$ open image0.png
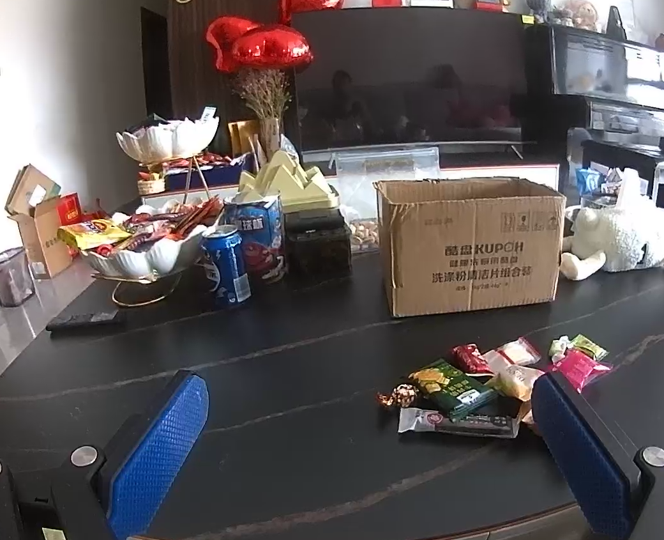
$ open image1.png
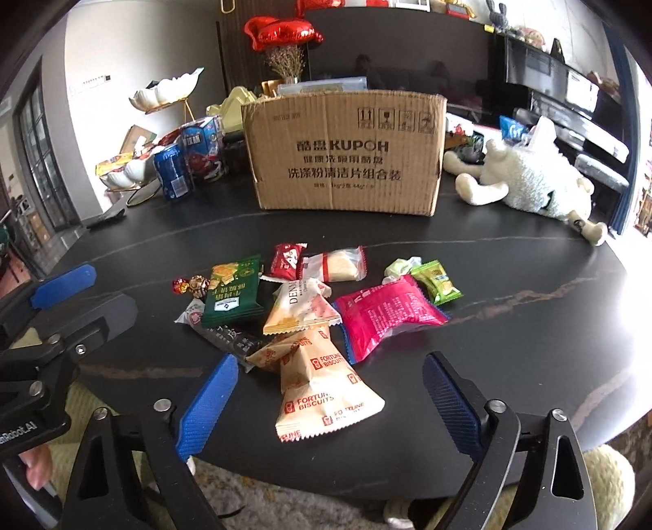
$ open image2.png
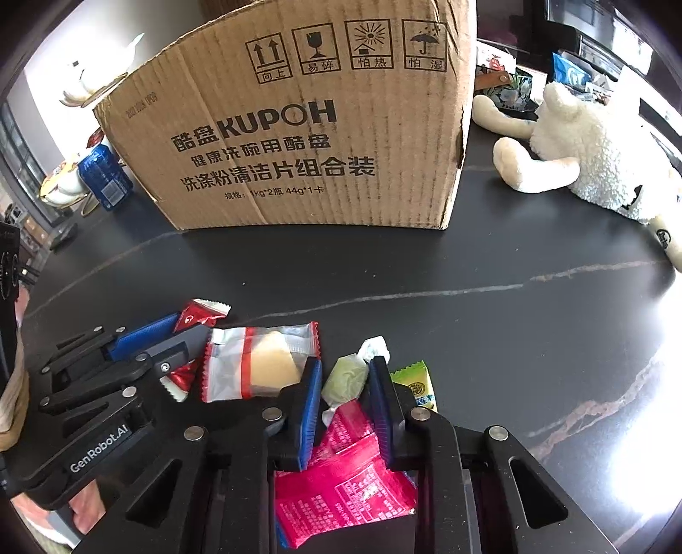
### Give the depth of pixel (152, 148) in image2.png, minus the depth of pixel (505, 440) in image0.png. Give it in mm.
-178 mm.

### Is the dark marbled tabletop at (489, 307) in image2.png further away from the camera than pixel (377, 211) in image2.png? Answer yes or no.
No.

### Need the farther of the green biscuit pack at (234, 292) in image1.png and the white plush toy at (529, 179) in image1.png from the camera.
The white plush toy.

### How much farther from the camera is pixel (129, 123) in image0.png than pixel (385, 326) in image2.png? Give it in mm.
3091 mm.

